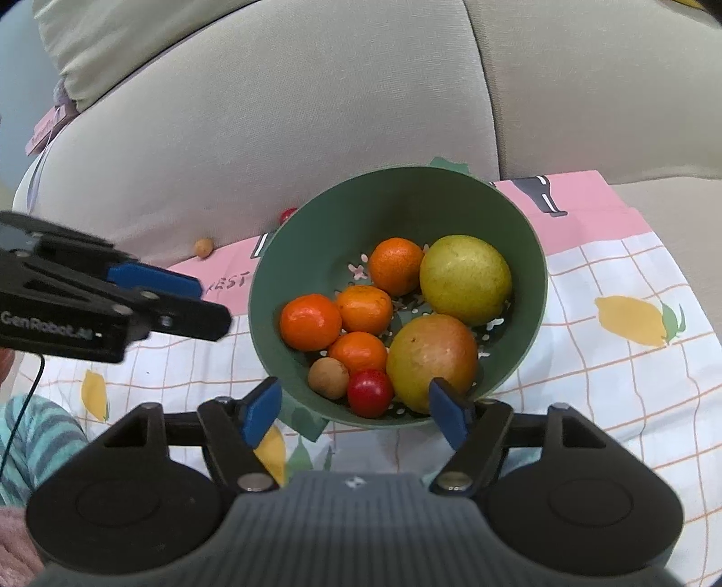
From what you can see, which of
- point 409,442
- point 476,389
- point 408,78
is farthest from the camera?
point 408,78

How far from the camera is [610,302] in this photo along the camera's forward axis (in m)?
0.206

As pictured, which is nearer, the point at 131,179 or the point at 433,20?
the point at 433,20

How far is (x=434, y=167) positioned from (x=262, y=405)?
0.683 feet

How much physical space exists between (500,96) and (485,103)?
0.020m

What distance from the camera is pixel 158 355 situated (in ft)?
1.025

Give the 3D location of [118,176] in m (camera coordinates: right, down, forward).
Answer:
(-0.338, -0.172, 0.365)

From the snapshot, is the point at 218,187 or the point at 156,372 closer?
the point at 156,372

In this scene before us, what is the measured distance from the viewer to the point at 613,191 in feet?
0.944

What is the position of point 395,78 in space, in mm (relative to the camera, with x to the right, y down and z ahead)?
(38, -228, 296)

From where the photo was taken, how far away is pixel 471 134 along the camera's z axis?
1.058 ft

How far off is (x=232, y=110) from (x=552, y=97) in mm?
361

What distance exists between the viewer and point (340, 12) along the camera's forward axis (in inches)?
10.42

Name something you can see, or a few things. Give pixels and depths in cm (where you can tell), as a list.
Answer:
- red cherry tomato (370, 392): 19.5 cm
- striped sleeve (27, 433)
- small brown fruit (329, 377): 20.4 cm
- green perforated bowl (384, 203): 27.1 cm

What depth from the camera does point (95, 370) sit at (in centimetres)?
30.5

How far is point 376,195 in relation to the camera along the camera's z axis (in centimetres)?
26.6

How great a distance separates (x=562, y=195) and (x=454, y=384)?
25.4 cm

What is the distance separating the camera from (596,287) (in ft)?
0.721
